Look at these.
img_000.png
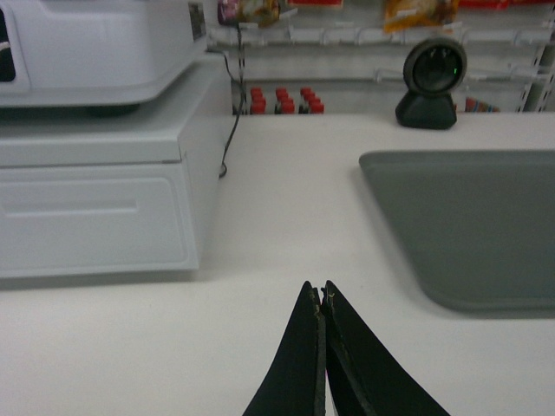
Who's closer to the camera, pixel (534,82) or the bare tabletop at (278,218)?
The bare tabletop at (278,218)

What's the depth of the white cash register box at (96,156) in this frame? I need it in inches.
7.7 inches

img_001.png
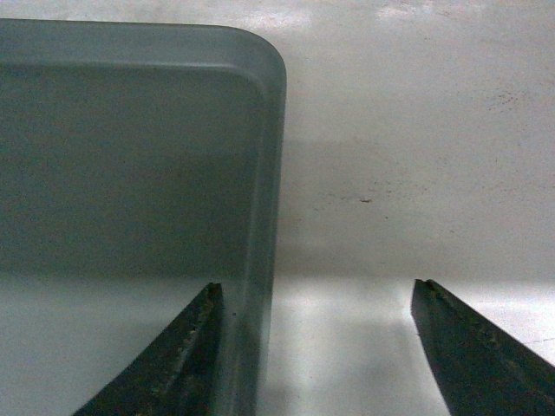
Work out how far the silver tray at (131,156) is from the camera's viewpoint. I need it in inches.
5.4 inches

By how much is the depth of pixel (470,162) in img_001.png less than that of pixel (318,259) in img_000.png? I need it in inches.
5.6 inches

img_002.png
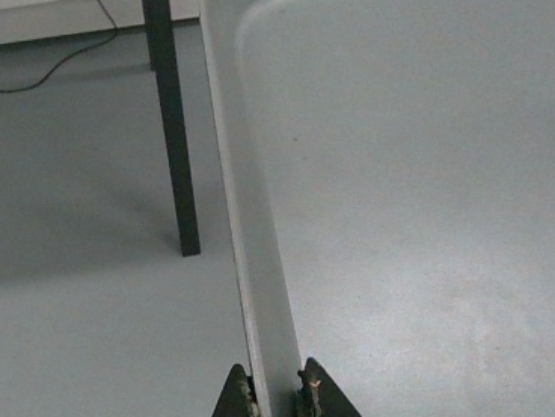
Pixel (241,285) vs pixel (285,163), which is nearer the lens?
Pixel (241,285)

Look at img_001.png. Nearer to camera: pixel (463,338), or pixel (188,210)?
Pixel (463,338)

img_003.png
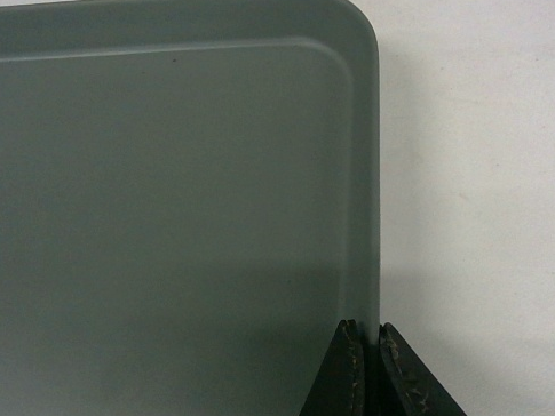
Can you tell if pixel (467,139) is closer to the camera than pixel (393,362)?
No

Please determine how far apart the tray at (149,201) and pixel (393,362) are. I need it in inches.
3.6 inches

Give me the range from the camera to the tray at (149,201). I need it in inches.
5.6 inches

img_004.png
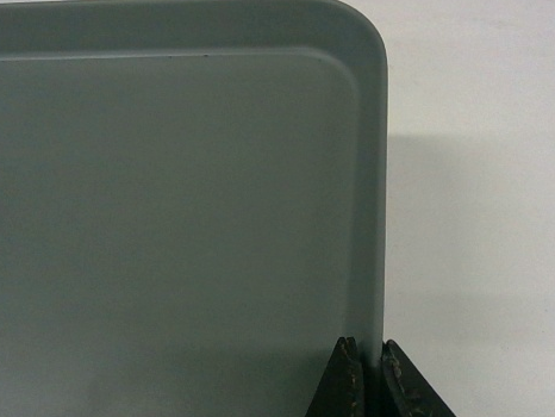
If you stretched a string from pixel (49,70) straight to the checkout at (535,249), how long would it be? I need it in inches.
7.8 inches

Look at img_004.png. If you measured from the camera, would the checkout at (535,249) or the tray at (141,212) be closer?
The tray

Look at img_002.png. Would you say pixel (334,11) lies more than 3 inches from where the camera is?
Yes

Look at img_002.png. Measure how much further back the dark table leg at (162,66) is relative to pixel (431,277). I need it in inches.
31.8 inches

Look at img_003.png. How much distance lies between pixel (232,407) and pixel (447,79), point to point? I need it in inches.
4.9 inches

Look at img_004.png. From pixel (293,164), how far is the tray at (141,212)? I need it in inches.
1.8 inches

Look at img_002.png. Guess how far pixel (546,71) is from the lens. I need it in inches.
6.0 inches

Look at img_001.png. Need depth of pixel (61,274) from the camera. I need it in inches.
4.4 inches

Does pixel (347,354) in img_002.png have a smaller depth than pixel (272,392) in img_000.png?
No

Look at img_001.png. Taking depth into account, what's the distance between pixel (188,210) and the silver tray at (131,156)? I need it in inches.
1.5 inches

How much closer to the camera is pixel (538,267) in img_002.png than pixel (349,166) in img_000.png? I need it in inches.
12.7 inches

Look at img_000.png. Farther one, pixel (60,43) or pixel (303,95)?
Pixel (303,95)

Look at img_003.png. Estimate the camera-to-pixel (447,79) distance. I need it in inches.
6.1 inches

